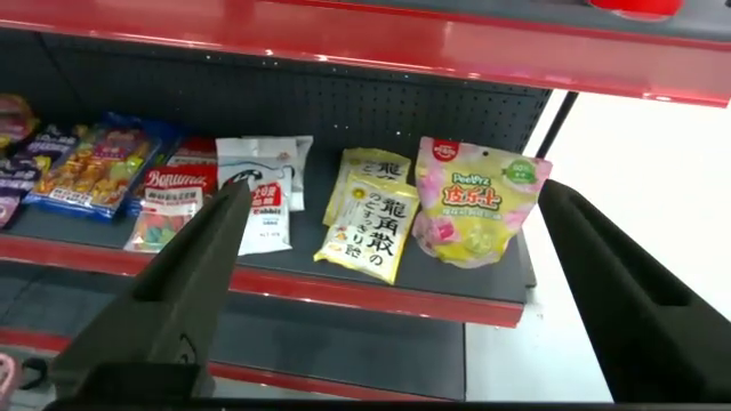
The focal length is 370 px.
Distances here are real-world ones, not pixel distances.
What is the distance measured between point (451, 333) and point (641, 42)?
0.845m

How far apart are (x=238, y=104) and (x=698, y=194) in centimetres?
164.1

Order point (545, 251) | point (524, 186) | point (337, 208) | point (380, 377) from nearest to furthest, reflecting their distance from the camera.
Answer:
point (524, 186), point (337, 208), point (380, 377), point (545, 251)

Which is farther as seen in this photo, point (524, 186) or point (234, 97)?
point (234, 97)

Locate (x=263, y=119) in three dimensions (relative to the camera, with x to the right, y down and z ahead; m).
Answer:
(-0.204, -0.176, 0.743)

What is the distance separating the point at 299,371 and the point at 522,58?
85.0 cm

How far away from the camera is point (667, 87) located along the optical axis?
0.260 m

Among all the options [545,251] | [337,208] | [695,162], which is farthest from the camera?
[695,162]

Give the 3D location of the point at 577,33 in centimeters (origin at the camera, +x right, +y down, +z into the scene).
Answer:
(14.0, -11.7, 25.0)

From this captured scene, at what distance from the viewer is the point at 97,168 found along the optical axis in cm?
67.2

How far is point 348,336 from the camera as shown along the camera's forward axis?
95.2cm

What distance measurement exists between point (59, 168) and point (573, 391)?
1.272 metres

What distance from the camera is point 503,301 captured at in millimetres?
589

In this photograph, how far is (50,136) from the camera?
0.749m

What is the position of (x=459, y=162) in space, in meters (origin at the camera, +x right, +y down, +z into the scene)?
(0.127, -0.062, 0.516)

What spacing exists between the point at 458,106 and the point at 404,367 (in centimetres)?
62.4

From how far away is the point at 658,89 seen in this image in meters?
0.261

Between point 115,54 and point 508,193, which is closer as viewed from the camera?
point 508,193

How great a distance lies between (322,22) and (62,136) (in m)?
0.757

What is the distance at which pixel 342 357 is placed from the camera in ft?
3.026

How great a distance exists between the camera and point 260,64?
651 mm

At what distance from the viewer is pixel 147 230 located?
0.614 metres
